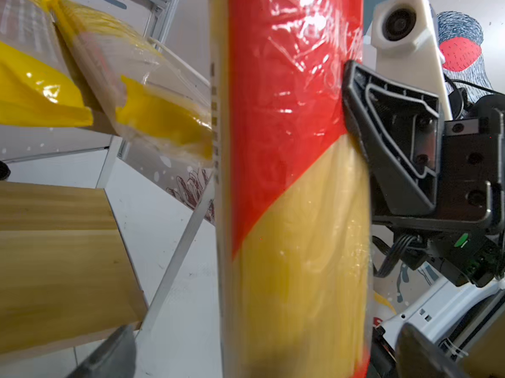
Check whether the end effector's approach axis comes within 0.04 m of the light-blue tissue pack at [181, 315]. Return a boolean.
Light-blue tissue pack not visible
Does the photo show a red pack? Return a boolean.
True
